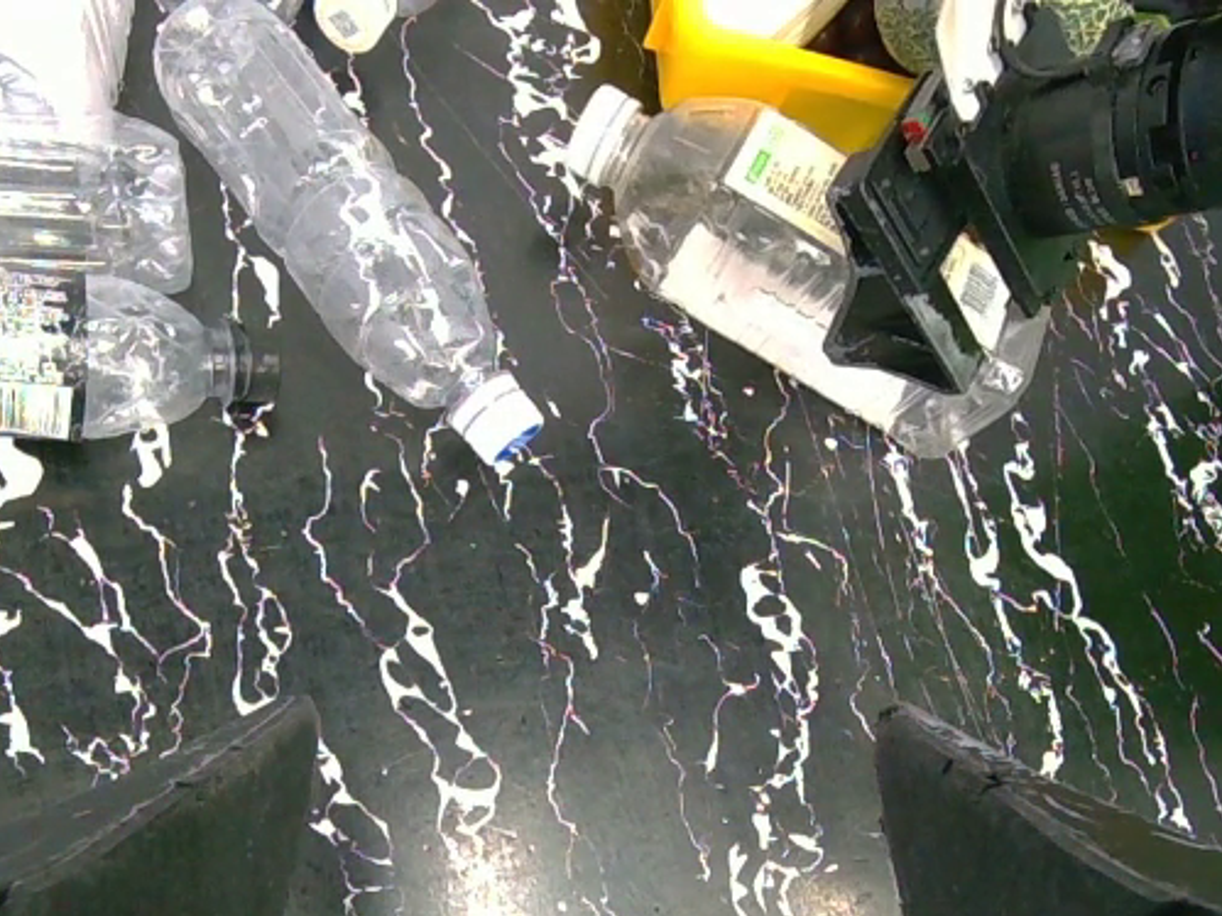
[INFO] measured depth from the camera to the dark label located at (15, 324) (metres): 0.310
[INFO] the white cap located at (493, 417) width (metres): 0.029
